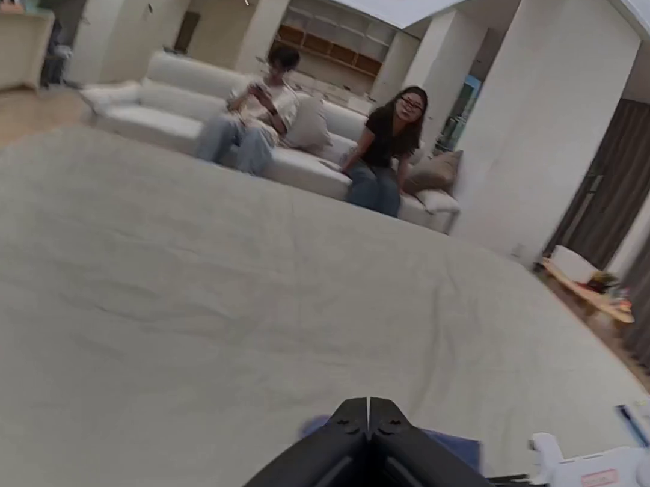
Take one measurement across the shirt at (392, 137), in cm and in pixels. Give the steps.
Real size ≈ 29.0 cm
Endpoints: (373, 135), (418, 140)
Size in pixels = √((418 − 373)² + (140 − 135)²) = 45 px
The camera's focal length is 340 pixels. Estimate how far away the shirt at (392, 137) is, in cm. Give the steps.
Depth = focal length × real size ÷ size in pixels = 340 × 29.0 ÷ 45 = 219.1 cm
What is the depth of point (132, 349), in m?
0.330
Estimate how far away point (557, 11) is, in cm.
166.0
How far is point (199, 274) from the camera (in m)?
0.509
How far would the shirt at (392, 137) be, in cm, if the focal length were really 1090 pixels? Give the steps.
Depth = focal length × real size ÷ size in pixels = 1090 × 29.0 ÷ 45 = 702.4 cm
